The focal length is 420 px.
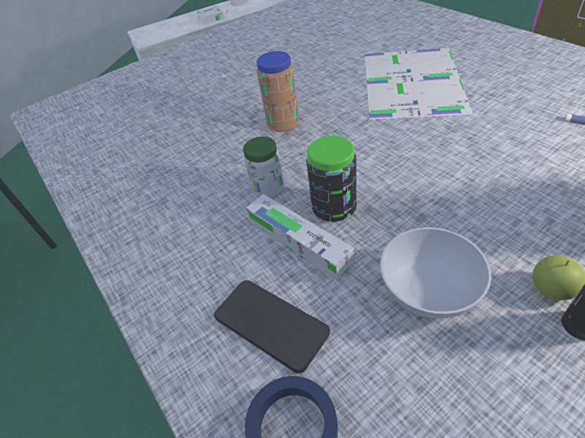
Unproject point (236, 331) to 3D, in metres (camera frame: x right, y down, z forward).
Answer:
(-0.077, 0.156, 0.572)

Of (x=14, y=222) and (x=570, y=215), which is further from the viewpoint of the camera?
(x=14, y=222)

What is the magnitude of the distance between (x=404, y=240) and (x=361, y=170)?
21.7cm

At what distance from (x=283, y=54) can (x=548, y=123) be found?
532 millimetres

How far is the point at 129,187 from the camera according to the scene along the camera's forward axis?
825mm

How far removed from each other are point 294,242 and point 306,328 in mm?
137

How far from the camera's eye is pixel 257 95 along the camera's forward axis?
1.01 metres

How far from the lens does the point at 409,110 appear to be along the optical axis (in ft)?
2.92

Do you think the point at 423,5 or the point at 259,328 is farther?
the point at 423,5

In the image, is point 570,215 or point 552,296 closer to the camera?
point 552,296

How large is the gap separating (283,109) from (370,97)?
0.22m

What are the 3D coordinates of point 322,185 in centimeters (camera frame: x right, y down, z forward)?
(4.6, -5.2, 63.5)

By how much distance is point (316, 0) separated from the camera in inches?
54.20

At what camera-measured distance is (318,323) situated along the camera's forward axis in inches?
22.24

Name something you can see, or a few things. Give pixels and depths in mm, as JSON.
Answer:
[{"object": "jar", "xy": [263, 166], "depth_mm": 700}, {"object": "bowl", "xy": [435, 272], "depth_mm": 603}, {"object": "box", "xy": [301, 236], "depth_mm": 633}]

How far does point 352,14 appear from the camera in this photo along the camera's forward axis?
1.26 m

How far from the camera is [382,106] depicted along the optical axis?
35.86 inches

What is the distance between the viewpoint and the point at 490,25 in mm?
1111
